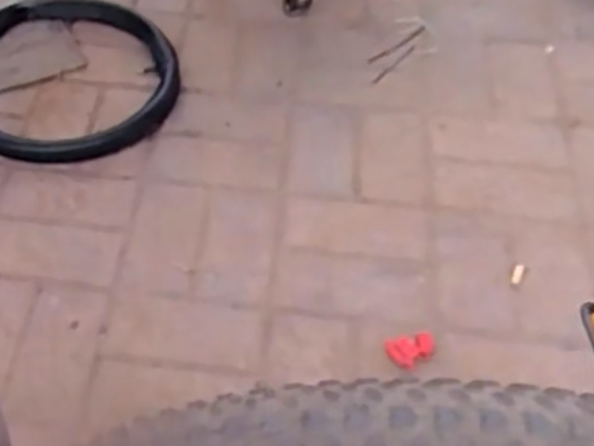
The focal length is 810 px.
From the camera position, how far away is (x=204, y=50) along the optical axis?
132.6 cm

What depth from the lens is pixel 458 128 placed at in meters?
1.272

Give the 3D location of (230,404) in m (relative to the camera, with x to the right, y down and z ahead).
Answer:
(-0.026, 0.071, 0.314)

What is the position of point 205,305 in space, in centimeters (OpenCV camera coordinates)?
(-11.5, 10.3, 100.8)

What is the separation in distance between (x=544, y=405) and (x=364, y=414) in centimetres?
6.2

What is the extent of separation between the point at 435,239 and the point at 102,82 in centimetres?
55.8

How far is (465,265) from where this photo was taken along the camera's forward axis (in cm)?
106.8

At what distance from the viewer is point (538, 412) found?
300mm

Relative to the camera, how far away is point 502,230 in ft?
3.632

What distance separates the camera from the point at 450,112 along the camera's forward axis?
1294 millimetres

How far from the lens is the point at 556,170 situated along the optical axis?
1.225 metres

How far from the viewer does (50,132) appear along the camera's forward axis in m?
1.198

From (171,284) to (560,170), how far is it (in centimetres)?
58.0

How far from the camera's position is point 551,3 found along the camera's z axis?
1463 mm

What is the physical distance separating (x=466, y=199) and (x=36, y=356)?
2.021 ft

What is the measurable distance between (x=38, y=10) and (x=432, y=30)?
0.648 metres

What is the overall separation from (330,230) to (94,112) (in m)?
0.417

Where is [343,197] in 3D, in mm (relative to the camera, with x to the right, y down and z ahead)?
(58, -33, 1147)
